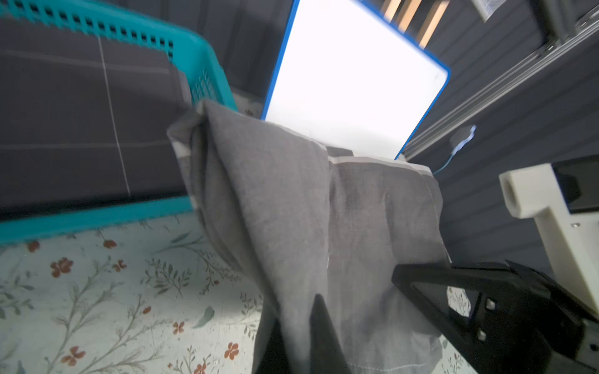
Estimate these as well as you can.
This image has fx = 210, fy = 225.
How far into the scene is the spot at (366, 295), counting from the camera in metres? approx. 0.161 m
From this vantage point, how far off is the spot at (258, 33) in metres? approx. 0.411 m
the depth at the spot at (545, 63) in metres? approx. 0.532 m
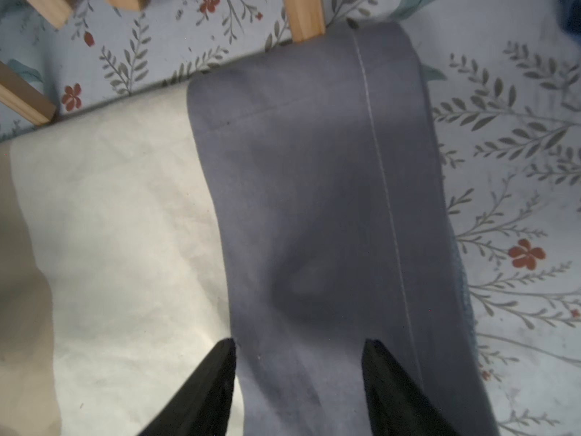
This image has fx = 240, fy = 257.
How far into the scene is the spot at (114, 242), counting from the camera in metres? approx. 0.125 m
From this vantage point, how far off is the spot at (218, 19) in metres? approx. 0.146 m
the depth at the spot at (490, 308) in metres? approx. 0.117 m
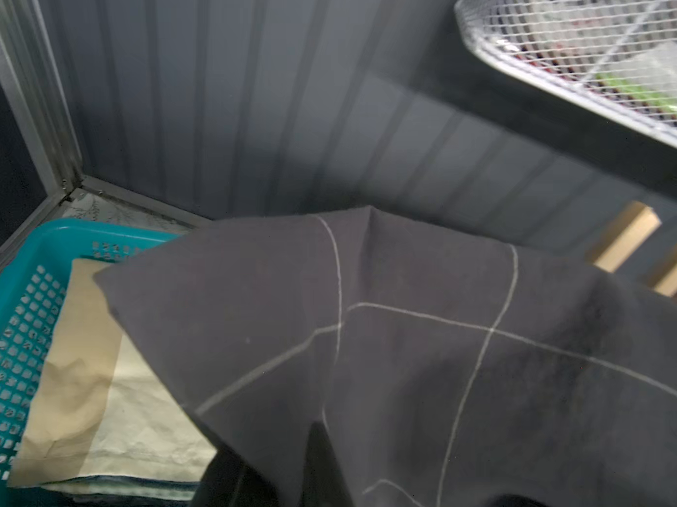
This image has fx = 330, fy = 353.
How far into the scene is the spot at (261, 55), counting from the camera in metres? approx. 0.346 m
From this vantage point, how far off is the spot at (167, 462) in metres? approx. 0.269 m
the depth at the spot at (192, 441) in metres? approx. 0.286 m
